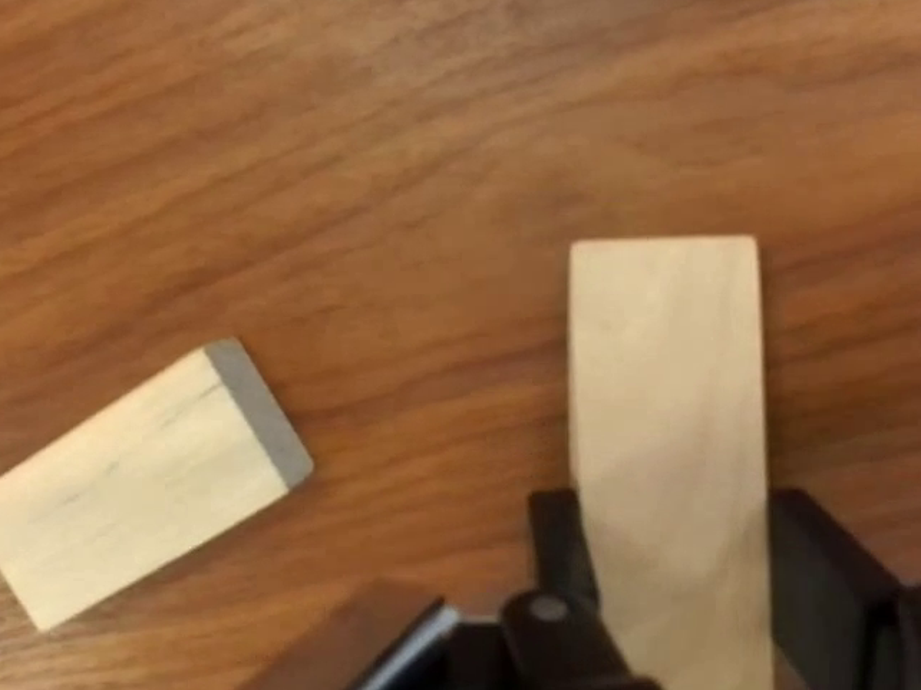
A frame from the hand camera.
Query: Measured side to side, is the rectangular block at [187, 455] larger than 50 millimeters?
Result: No
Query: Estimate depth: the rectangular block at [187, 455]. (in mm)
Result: 187 millimeters
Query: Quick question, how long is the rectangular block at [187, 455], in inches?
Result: 2.5 inches
